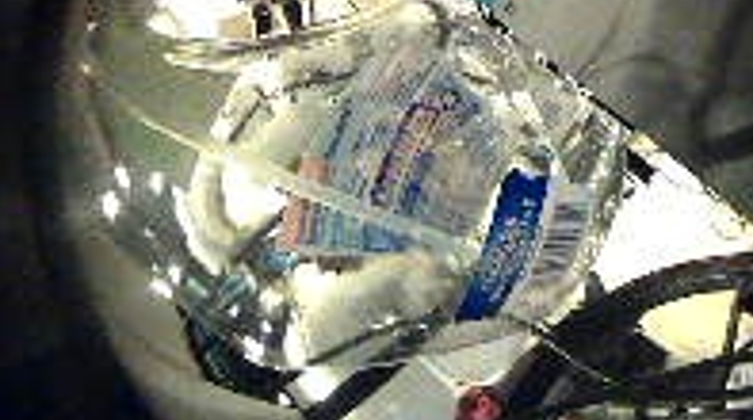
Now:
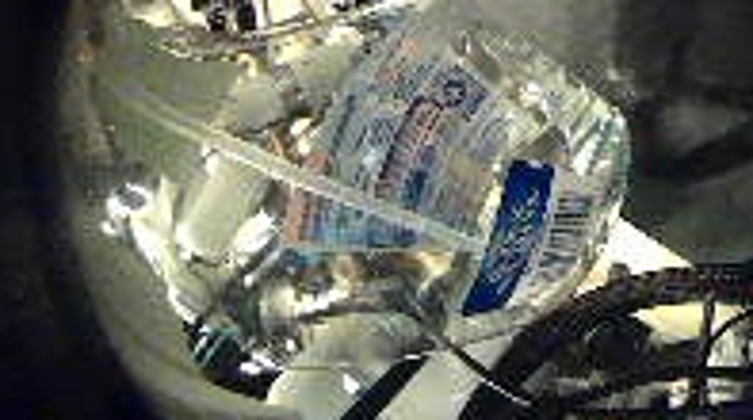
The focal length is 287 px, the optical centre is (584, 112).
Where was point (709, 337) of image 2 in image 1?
[730, 356]
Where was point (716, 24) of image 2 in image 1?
out of view
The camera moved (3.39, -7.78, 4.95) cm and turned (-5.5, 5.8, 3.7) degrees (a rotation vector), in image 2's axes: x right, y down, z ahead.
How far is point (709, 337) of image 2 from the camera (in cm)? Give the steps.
Match in image 1: (730, 356)
Lens distortion: too large to triangulate
Estimated depth ≈ 90.2 cm
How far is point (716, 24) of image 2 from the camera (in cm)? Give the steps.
Match in image 1: out of view, so can't triangulate
Estimated depth ≈ 14.9 cm
